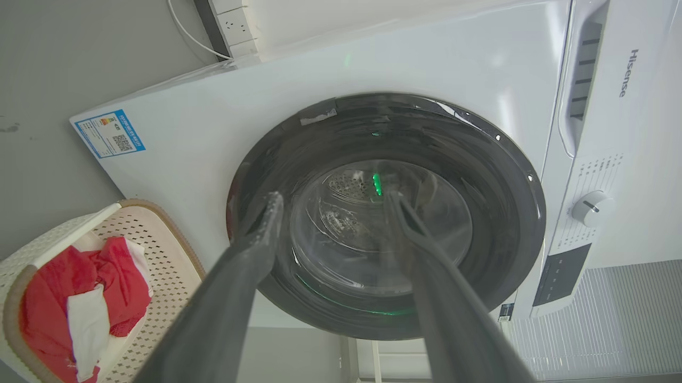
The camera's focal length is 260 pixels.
From where this photo was taken, how far away is pixel 585,38? Round it.
Answer:
I'd say 27 centimeters.
Can you tell how far pixel 545,140 is from the camera? Round it.
Answer:
Depth: 34 centimeters.
How much distance separates the camera from pixel 555,121? Round it.
Answer:
That's 33 centimeters.
In terms of distance from the camera, does pixel 557,175 exceed pixel 592,72? Yes or no?
Answer:
Yes.
